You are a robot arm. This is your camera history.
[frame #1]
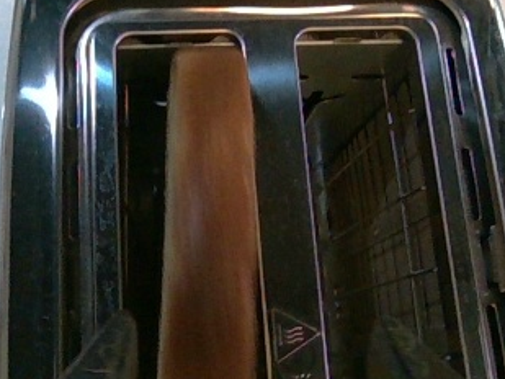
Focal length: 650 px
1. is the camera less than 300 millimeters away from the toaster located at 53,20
Yep
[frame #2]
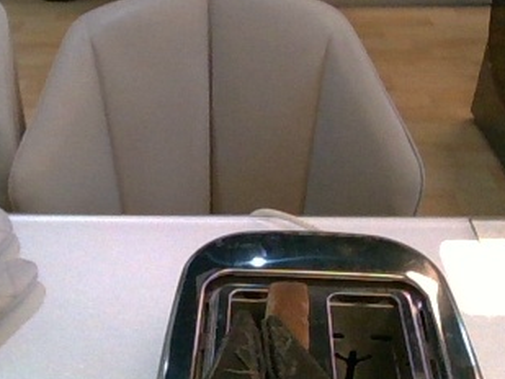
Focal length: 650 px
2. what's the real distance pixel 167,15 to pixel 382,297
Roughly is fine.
572 millimeters
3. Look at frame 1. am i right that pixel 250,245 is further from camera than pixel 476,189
Nope
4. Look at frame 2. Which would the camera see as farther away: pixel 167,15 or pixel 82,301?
Pixel 167,15
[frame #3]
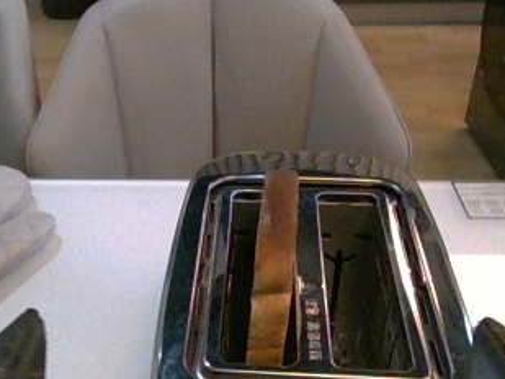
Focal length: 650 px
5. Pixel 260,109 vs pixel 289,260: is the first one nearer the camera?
Nope
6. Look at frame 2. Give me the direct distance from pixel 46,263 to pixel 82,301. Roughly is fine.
70 millimeters
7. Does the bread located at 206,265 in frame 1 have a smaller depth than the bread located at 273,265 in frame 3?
Yep
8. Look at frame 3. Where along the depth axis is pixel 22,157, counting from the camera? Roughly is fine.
847 millimeters
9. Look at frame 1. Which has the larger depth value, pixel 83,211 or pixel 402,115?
Pixel 402,115
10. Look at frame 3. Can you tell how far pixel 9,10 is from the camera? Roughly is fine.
889 millimeters
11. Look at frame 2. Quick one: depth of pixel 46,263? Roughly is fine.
646 millimeters
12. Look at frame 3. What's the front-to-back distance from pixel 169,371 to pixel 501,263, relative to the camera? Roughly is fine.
375 millimeters
